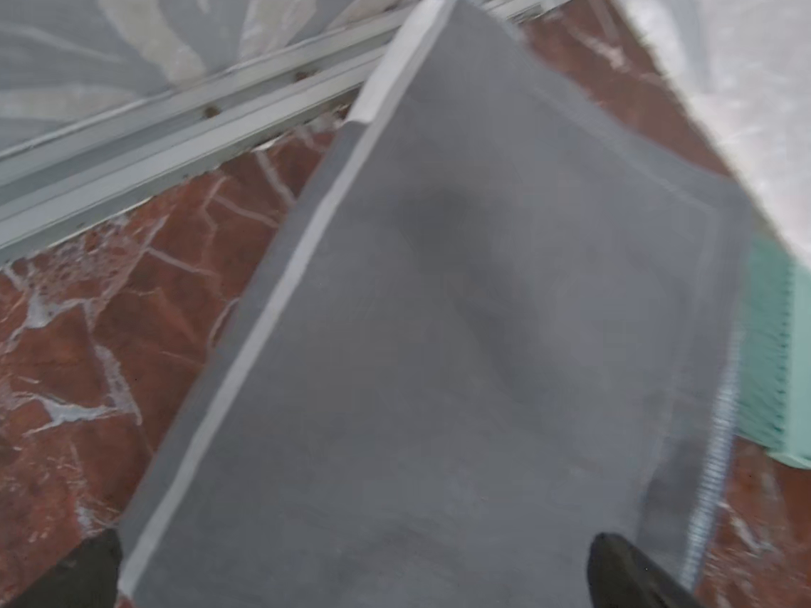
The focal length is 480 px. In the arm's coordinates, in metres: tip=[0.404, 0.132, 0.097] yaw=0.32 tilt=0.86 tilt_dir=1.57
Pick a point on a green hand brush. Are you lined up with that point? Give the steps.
Green hand brush: pixel (805, 403)
Where the gripper would land if lowered straight down: (281, 525)
Error right in the image ≈ 0.297 m
Error up in the image ≈ 0.046 m
Image right, in the arm's axes = (cos(yaw), sin(yaw)) = (cos(0.32), sin(0.32)) = (0.949, 0.315)
Image up, in the arm's axes = (-sin(yaw), cos(yaw)) = (-0.315, 0.949)
Move = error right · image right + error up · image up = 0.297 · (0.949, 0.315) + 0.046 · (-0.315, 0.949) = (0.267, 0.137) m
Goal = tip + move = (0.404, 0.132) + (0.267, 0.137) = (0.671, 0.269) m
Length of the move = √(0.267² + 0.137²) = 0.300 m
Lined up (within 0.02 m)? 0.300 ≥ 0.02, so no
